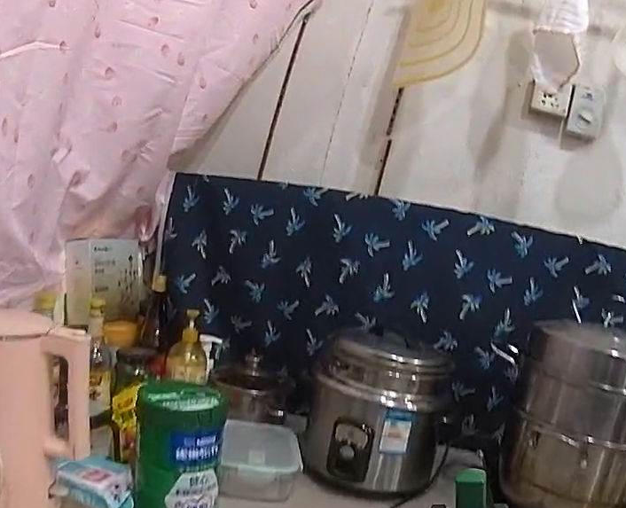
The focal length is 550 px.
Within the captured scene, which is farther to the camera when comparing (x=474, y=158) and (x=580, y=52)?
(x=474, y=158)

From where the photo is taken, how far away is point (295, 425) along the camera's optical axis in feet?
3.553

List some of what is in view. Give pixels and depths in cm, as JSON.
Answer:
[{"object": "rice cooker", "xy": [379, 423], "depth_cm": 84.4}, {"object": "green tin", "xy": [180, 458], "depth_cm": 65.3}, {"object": "pink kettle", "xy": [16, 414], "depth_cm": 54.9}, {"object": "steel steamer pot", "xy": [592, 423], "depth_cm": 69.2}]

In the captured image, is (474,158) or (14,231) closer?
(14,231)

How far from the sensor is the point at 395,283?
3.719ft

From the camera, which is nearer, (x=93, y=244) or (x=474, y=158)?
(x=93, y=244)

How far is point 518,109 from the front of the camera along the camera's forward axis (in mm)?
1195

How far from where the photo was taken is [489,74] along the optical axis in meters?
1.210

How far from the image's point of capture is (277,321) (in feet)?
4.004

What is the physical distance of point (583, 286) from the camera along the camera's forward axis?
1038 millimetres

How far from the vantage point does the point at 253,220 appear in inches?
47.79

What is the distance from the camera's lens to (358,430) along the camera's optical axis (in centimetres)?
84.7

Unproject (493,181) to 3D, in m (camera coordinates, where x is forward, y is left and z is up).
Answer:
(1.203, -0.403, 0.176)

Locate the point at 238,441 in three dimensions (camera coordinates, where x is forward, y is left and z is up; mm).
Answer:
(872, 135, -301)

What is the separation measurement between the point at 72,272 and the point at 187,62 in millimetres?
458

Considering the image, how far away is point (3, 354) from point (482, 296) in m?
0.893

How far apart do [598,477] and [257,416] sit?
642 mm

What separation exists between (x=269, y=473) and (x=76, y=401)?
342mm
